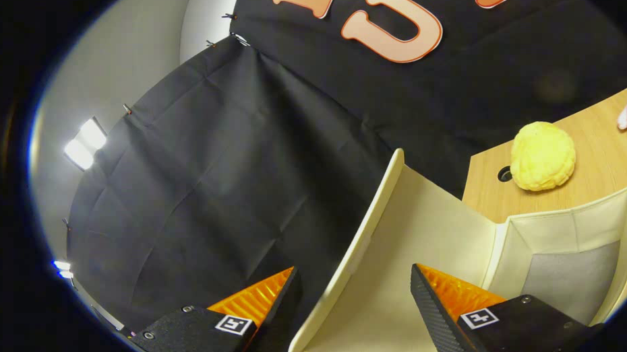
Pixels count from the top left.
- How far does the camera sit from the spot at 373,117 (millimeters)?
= 869
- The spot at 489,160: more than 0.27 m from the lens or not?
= yes
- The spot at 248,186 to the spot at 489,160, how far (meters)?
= 0.857
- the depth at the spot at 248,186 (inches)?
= 31.2
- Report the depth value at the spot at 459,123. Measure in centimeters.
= 62.5
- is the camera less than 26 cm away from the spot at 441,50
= no
